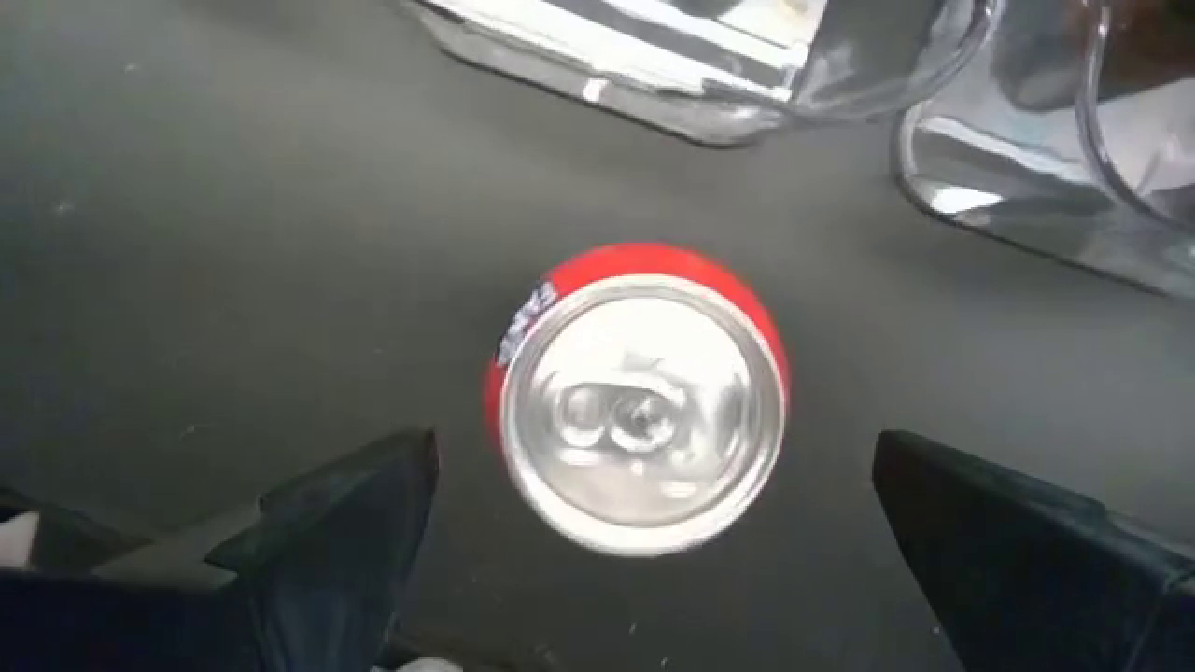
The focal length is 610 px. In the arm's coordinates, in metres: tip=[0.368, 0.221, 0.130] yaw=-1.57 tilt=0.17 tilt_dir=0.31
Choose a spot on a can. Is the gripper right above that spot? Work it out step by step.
Can: at (637, 381)
Where the gripper would land: (656, 426)
Gap right in the image ≈ -0.004 m
Gap up in the image ≈ 0.009 m
Image right, in the arm's axes = (cos(yaw), sin(yaw)) = (cos(-1.57), sin(-1.57)) = (0.001, -1.000)
Image up, in the arm's axes = (-sin(yaw), cos(yaw)) = (1.000, 0.001)
Move = gap right * image right + gap up * image up = -0.004 * (0.001, -1.000) + 0.009 * (1.000, 0.001) = (0.009, 0.004) m
Goal = tip + move = (0.368, 0.221) + (0.009, 0.004) = (0.377, 0.225) m
Length of the move = sqrt(0.009^2 + 0.004^2) = 0.010 m
Lined up (within 0.02 m)? 0.010 < 0.02, so yes
